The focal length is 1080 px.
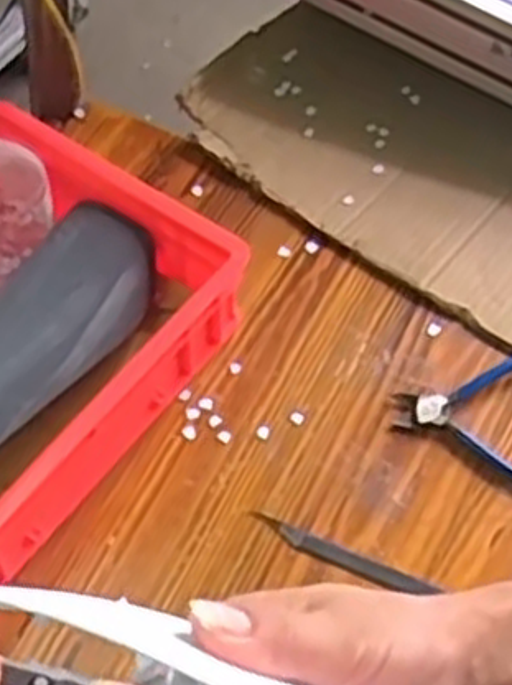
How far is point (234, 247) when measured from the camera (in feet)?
2.53

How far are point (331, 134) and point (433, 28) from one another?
0.406 ft

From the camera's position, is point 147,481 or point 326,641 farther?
point 147,481

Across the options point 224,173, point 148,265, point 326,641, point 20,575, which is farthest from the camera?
point 224,173

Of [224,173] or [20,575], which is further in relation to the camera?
[224,173]

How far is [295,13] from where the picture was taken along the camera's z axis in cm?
98.5

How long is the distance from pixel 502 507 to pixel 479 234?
23.0 centimetres

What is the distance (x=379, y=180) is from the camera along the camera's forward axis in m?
0.91

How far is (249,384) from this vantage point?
0.81 metres

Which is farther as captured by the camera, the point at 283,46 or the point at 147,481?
the point at 283,46

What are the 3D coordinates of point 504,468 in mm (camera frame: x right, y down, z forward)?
(171, 86, 764)

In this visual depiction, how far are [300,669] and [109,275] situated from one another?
494 mm

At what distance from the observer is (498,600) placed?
0.38 m

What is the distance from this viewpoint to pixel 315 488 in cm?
76.3

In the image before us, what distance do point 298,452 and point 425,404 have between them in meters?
0.10

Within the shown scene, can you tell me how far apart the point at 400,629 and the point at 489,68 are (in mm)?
669

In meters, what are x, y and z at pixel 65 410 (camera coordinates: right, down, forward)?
(-0.134, 0.047, 0.759)

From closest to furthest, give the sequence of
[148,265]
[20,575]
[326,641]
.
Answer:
[326,641], [20,575], [148,265]

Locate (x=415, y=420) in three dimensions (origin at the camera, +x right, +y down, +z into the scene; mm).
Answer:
(113, 55, 785)

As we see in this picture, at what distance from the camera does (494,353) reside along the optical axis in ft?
2.68

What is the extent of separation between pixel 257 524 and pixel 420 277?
0.24 m

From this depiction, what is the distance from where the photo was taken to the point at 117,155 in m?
0.95

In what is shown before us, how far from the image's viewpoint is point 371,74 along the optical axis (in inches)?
38.68
